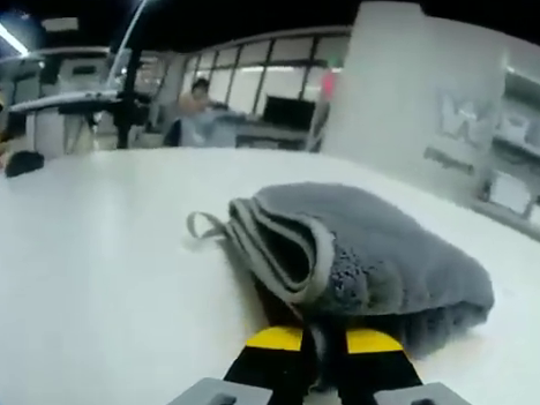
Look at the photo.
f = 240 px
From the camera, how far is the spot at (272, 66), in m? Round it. Approximately 3.9 meters
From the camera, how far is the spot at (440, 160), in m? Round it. Approximately 2.0 meters
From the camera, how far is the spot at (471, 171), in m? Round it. Approximately 1.7 meters
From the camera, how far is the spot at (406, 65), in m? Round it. Approximately 2.0 meters
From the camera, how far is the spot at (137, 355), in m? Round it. Approximately 0.1 meters
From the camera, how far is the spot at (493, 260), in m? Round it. Approximately 0.3 meters
